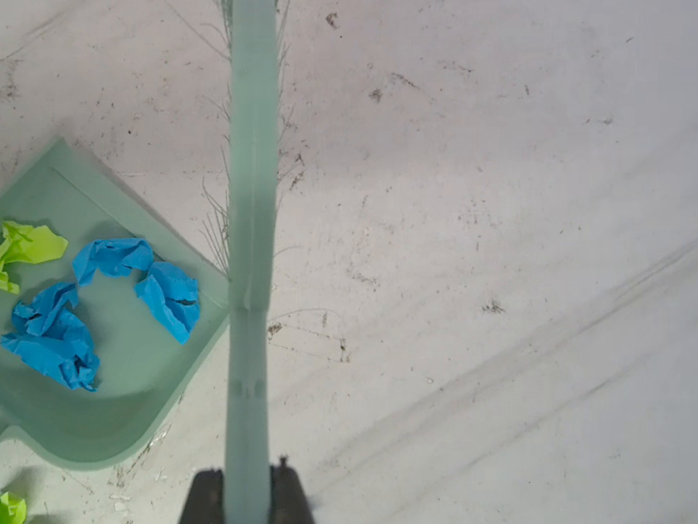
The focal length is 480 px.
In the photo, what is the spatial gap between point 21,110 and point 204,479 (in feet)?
0.909

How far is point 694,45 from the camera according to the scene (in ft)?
1.248

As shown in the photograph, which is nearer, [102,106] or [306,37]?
[102,106]

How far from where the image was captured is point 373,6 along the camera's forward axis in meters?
0.323

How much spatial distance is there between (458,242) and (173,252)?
0.590 feet

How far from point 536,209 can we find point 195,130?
225 mm

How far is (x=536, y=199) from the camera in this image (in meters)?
0.342

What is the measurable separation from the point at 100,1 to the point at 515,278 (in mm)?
316

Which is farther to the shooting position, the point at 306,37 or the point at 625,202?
the point at 625,202

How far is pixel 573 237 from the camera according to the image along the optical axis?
1.137 feet

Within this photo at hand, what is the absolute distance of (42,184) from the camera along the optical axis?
0.839 feet

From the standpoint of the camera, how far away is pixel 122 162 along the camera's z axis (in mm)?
273

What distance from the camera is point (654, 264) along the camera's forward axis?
35.9 cm

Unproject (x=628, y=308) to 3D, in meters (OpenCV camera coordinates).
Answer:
(0.169, 0.025, 0.352)

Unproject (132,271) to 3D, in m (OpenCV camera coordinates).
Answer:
(-0.128, 0.005, 0.264)

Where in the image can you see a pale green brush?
(254,141)

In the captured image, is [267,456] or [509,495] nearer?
[267,456]

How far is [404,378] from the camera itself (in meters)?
0.311
